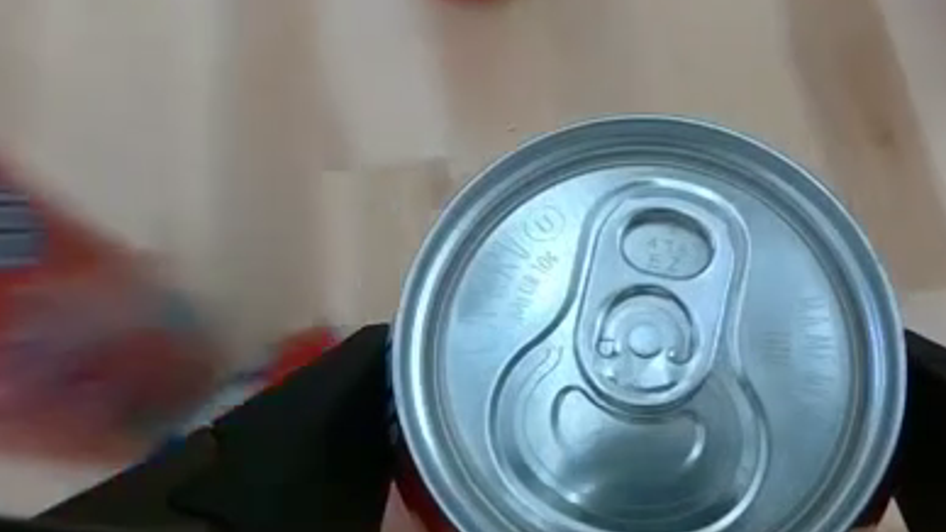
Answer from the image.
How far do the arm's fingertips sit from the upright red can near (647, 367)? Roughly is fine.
2 cm

